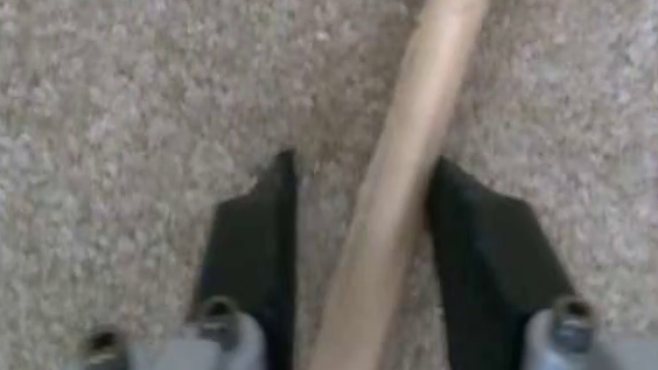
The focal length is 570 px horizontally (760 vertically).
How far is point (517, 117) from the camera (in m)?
0.143
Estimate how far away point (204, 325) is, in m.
0.082
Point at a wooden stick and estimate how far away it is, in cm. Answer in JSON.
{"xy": [366, 285], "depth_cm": 13.2}
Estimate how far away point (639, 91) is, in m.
0.138
